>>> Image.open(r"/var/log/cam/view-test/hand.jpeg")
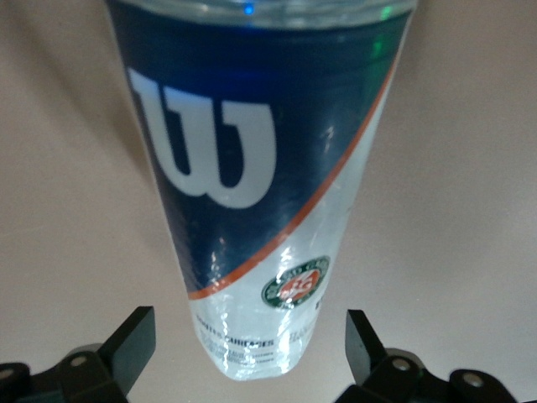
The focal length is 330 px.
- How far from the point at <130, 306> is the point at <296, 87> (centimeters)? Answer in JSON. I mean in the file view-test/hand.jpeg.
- {"result_cm": 24.4}
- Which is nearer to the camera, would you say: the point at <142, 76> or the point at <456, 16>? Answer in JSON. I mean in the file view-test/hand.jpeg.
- {"result": "point at <142, 76>"}
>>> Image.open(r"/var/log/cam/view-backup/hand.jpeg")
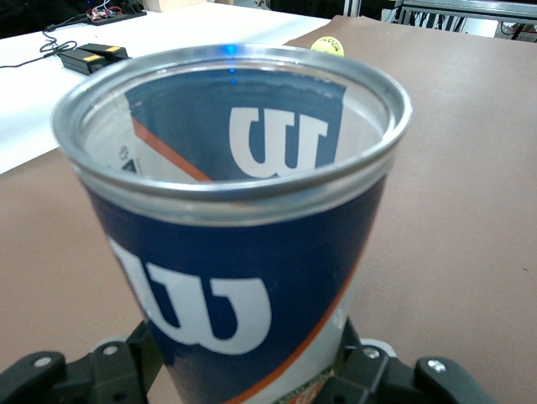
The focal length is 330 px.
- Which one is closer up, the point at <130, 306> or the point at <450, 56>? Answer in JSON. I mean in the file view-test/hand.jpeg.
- {"result": "point at <450, 56>"}
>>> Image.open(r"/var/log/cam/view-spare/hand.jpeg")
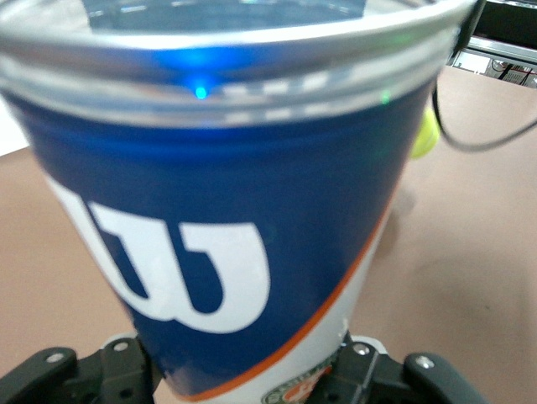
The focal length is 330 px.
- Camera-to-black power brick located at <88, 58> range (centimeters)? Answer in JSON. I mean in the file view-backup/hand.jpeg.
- {"result_cm": 65.4}
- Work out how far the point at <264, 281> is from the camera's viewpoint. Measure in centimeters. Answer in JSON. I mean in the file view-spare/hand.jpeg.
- {"result_cm": 6.2}
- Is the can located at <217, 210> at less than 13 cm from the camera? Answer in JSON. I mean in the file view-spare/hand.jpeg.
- {"result": true}
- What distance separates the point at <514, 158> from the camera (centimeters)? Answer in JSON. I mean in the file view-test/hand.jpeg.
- {"result_cm": 18.4}
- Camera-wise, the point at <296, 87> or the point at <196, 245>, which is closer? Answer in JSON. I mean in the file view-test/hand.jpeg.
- {"result": "point at <296, 87>"}
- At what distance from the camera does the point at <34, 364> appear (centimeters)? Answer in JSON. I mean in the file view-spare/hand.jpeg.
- {"result_cm": 10.1}
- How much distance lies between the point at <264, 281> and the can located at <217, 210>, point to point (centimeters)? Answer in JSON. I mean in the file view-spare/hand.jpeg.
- {"result_cm": 1.7}
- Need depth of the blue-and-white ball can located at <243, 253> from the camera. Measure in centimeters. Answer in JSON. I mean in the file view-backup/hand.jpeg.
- {"result_cm": 7.6}
